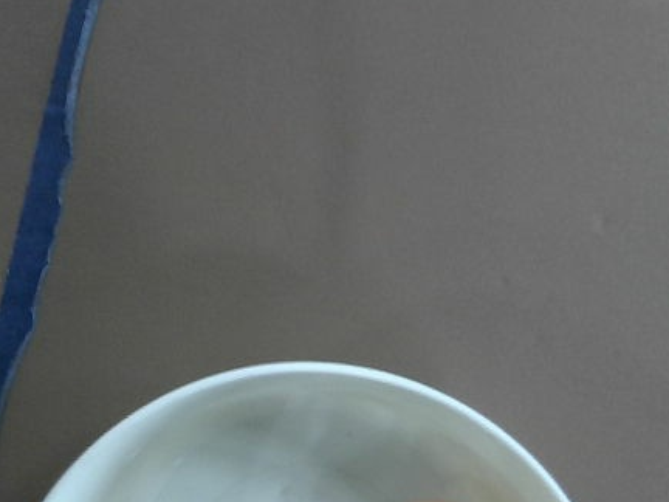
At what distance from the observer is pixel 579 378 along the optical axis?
0.190 metres

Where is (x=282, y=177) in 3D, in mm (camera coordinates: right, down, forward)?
(-14, -19, 188)

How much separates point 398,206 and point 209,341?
2.37 inches

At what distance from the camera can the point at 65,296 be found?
0.599ft

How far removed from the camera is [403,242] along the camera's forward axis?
18.9 cm

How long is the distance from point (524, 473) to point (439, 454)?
3.0 centimetres

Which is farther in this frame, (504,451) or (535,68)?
(535,68)

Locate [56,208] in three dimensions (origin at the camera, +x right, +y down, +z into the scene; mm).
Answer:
(-72, -11, 183)

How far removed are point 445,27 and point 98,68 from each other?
0.091m

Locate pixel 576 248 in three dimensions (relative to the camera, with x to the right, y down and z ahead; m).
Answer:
(0.063, -0.001, 0.192)

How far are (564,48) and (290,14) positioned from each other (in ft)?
0.238

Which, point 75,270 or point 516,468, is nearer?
point 516,468

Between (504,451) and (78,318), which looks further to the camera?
(78,318)

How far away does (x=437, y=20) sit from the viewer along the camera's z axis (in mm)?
192

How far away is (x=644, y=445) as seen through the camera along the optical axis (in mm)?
190

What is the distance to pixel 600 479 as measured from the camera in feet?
0.621

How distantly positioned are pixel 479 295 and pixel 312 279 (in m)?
0.044

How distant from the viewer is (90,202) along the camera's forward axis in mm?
184

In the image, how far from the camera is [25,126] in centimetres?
18.4

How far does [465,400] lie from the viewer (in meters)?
0.188
